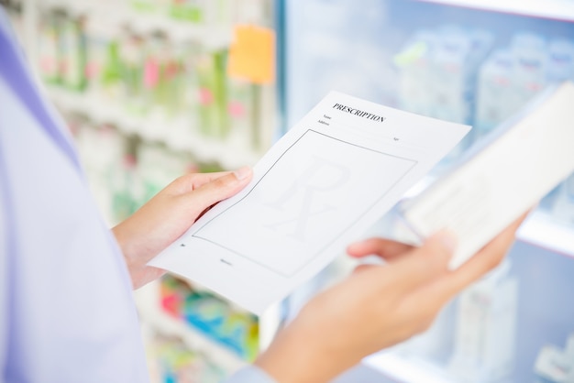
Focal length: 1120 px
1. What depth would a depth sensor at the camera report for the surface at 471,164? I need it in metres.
1.40
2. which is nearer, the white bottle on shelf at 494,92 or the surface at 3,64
surface at 3,64
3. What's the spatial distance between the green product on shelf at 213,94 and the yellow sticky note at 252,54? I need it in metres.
0.26
